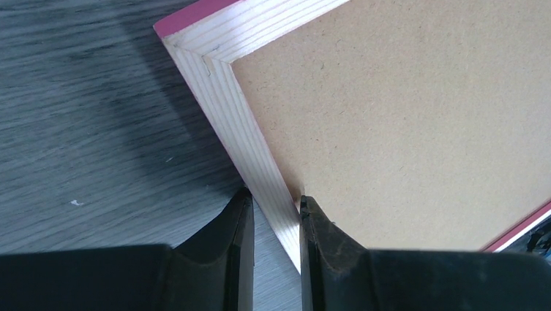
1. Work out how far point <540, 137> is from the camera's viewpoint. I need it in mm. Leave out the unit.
252
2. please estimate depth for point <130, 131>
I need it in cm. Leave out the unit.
11.3
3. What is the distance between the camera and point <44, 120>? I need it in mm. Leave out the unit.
100
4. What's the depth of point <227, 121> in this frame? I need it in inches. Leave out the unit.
4.7
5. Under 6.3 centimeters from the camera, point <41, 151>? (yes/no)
No.
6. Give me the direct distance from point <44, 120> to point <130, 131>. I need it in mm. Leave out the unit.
25
